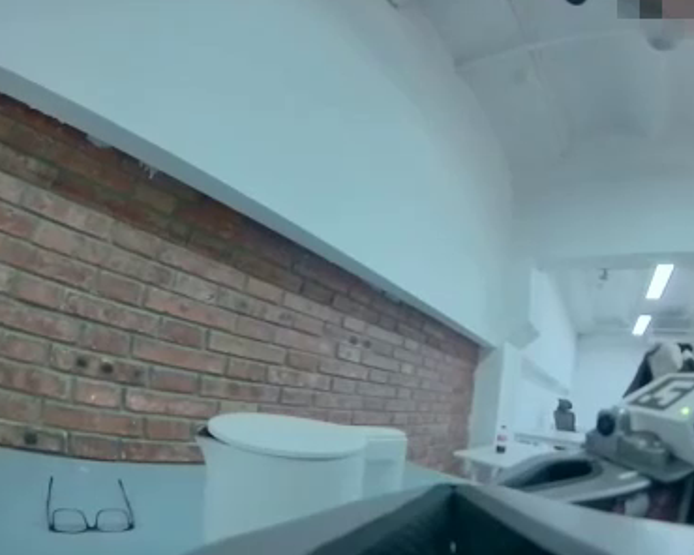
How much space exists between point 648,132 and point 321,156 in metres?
2.62

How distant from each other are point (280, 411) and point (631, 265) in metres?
2.37

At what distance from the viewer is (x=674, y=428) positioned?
7.2 cm

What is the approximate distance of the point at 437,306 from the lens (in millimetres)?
1248

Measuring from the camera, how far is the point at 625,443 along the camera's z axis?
0.10 m

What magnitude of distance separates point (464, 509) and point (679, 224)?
7.968 feet

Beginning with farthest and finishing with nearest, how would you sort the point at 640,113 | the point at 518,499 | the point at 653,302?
the point at 653,302 > the point at 640,113 > the point at 518,499

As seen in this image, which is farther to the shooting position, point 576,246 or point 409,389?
point 576,246

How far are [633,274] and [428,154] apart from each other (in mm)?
3579

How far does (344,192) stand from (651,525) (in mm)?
1008

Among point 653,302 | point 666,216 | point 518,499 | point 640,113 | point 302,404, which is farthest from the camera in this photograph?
point 653,302

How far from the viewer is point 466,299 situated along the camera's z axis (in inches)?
56.80

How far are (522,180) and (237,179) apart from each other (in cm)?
234.3

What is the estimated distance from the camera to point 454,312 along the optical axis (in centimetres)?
134.3

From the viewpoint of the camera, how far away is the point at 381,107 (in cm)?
114.6

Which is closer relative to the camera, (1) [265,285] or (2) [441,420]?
(1) [265,285]

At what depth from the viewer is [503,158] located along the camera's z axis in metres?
2.15

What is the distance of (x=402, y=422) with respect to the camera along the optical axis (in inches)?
46.61

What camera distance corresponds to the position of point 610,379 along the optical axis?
363.6cm

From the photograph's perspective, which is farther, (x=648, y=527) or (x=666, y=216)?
(x=666, y=216)

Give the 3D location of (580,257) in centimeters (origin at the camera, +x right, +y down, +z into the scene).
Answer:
(159.0, -22.2, 156.8)

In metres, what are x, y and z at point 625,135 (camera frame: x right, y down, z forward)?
(2.171, -1.394, 1.614)

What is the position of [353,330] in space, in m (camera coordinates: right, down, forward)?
(0.021, 0.201, 1.087)
